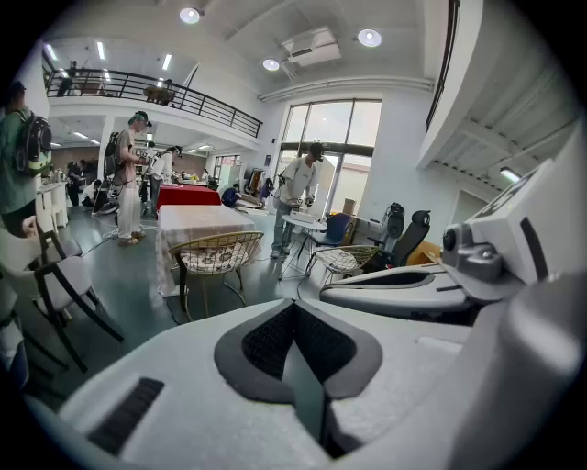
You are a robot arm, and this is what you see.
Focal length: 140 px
Now determine: point column 263, row 245 or point column 292, row 268, which is farther from the camera?
Answer:
point column 263, row 245
What's the range from the camera to point column 247, row 143?
Answer:
roughly 4.62 meters
How far away from the viewer does point column 293, row 246 sit?
Answer:
roughly 2.53 meters
What depth would a depth sensor at the camera report for point column 262, row 265?
Answer:
roughly 1.70 meters
